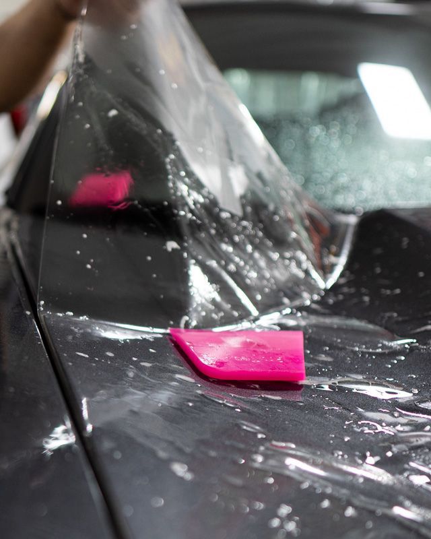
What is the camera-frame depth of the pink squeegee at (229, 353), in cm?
64.6
